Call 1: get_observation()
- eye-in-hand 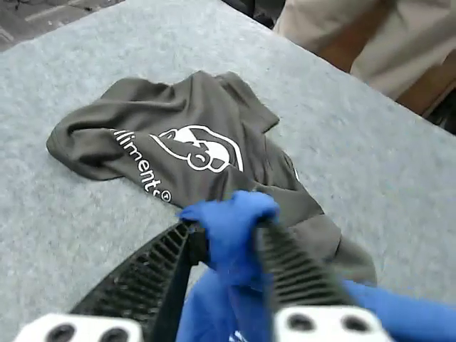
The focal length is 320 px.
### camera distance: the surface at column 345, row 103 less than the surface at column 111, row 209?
no

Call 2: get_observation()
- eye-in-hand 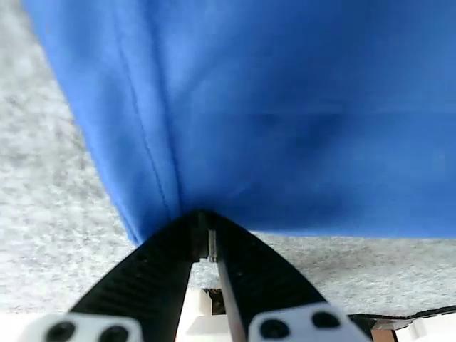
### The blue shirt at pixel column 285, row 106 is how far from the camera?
87 mm

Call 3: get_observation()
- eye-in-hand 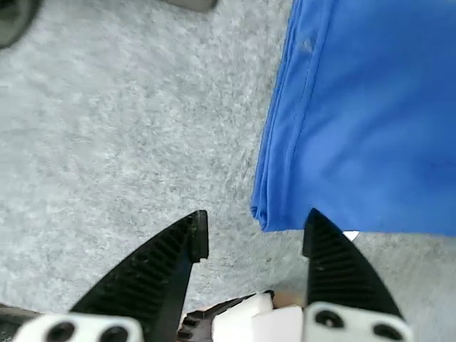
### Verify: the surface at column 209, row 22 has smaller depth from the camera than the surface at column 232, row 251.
yes

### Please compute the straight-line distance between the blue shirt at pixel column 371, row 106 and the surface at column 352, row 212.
74 mm

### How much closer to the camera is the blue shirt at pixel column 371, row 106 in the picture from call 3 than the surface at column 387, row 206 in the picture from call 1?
167 mm

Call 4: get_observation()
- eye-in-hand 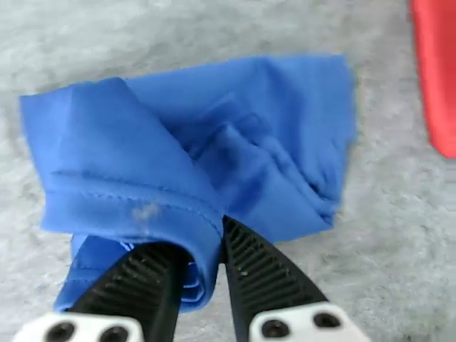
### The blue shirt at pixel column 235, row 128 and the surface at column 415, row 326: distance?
220 mm

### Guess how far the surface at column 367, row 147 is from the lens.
224 mm

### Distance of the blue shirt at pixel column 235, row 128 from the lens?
201 mm

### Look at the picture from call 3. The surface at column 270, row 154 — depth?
201 mm

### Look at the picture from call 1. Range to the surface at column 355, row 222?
348 mm

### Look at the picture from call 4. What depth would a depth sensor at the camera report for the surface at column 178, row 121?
199 mm

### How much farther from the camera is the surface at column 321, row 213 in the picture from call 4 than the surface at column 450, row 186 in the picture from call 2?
112 mm

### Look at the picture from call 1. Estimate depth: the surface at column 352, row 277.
316 mm

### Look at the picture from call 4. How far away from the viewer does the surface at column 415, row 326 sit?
260 mm

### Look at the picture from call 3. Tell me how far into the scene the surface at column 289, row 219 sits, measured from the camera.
222 mm

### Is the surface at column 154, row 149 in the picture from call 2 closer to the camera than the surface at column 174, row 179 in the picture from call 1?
yes

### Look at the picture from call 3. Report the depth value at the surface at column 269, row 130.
200 mm

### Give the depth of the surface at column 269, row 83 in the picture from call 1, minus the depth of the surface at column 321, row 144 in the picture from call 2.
357 mm

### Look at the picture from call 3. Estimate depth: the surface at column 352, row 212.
224 mm

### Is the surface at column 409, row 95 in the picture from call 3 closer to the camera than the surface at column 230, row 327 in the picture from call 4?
yes

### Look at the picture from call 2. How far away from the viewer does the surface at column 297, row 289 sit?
88 mm

